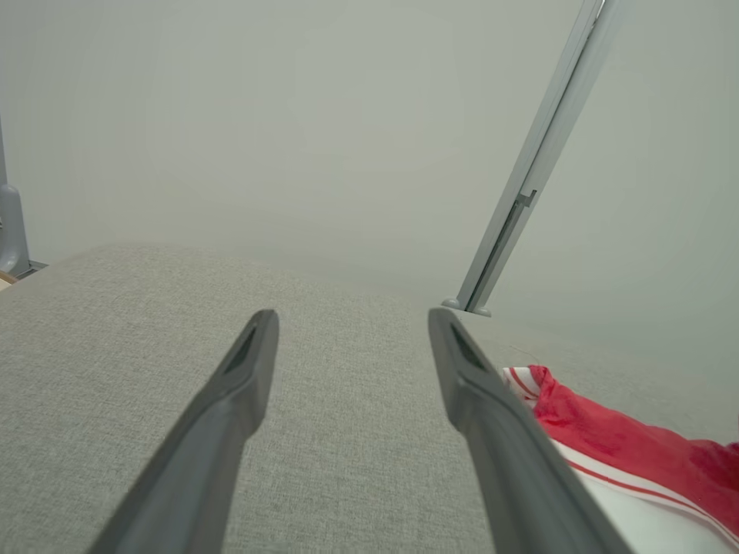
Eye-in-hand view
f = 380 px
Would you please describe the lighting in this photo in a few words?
Soft, even and slightly dim
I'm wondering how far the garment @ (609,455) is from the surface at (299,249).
637mm
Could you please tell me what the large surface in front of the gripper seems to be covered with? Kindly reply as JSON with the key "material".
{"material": "woven fabric"}
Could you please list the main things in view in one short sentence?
In view are two gripper fingers, a grey surface, a red and white cloth item, a metal post and a pale wall.
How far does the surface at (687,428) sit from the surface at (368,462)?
342mm
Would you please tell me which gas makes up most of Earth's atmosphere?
Nitrogen makes up most of Earth's atmosphere.
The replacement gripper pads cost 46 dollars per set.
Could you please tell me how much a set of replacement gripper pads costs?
46 dollars
